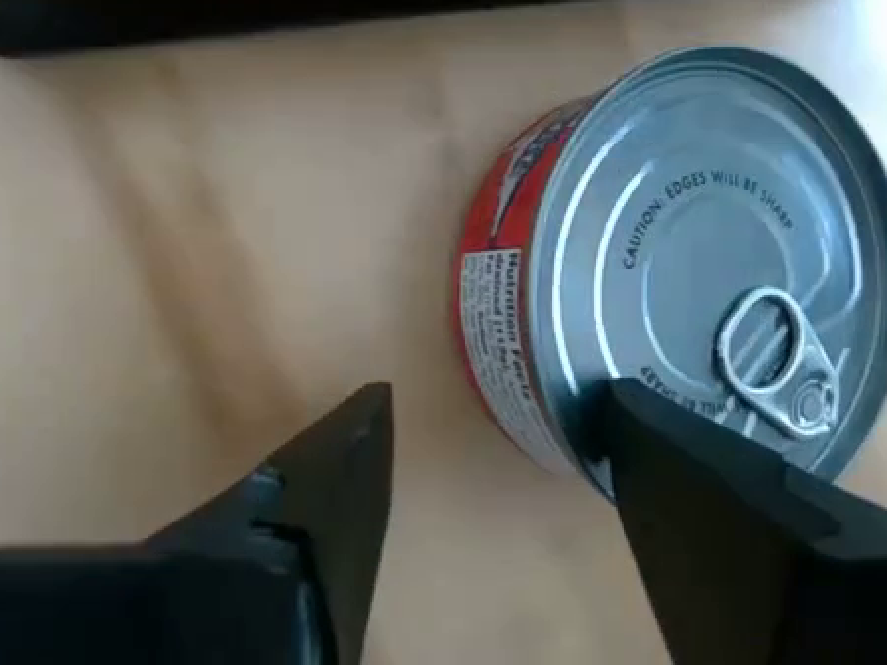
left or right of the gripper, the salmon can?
right

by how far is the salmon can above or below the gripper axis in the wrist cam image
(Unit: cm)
2.7 cm up

